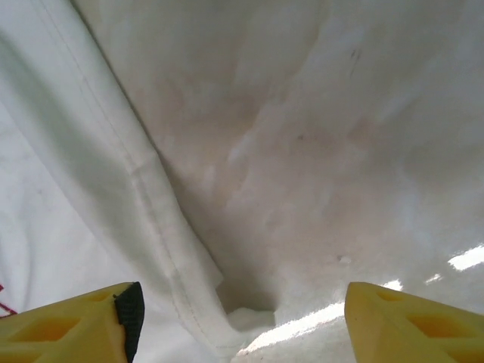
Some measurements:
How far should the hand move laterally to line up with the hem at (155, 219)? (Unit: centimetres) Tell me briefly.
Answer:
Just about 4.7 cm to the left.
How much farther forward along the gripper's axis is the hem at (155, 219) than the fingertips? (Unit: centimetres) Answer in a sentence.
Answer:
The hem at (155, 219) is 6.6 cm ahead.
